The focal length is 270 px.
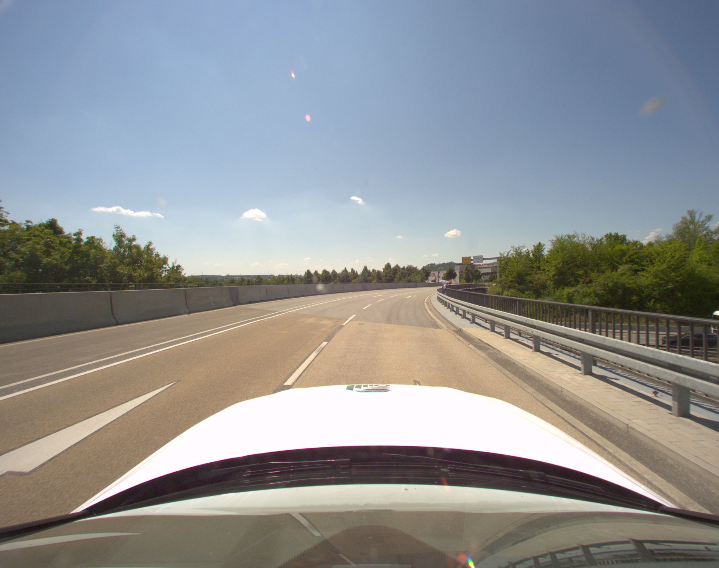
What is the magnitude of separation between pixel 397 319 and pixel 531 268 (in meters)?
58.8

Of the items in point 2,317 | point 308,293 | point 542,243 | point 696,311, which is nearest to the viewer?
point 2,317

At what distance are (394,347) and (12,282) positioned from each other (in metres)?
15.8

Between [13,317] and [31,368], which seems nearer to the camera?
[31,368]

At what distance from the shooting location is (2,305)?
690cm

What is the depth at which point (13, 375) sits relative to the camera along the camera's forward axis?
4374 millimetres

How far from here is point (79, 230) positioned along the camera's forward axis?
14427mm

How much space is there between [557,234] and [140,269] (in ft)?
210

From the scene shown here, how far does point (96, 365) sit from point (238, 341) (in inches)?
106

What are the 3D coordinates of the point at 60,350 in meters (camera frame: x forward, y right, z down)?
(5.95, -6.71, 1.49)

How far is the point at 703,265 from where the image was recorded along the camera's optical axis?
128ft

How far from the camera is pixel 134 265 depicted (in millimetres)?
17917

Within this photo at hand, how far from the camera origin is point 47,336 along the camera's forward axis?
7.55m

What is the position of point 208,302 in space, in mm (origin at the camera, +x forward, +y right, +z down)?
(14736, -8539, 1115)

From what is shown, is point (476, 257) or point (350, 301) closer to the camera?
point (350, 301)

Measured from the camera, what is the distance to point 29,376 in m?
4.39

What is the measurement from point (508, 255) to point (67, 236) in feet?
219

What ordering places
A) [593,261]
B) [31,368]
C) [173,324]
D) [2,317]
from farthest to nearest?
1. [593,261]
2. [173,324]
3. [2,317]
4. [31,368]

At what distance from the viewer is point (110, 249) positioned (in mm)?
16284

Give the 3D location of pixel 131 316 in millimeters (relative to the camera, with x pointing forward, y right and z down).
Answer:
(10257, -8896, 1296)

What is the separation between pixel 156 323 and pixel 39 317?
2.85 meters

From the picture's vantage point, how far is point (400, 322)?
423 inches

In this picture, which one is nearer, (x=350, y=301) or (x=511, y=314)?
(x=511, y=314)
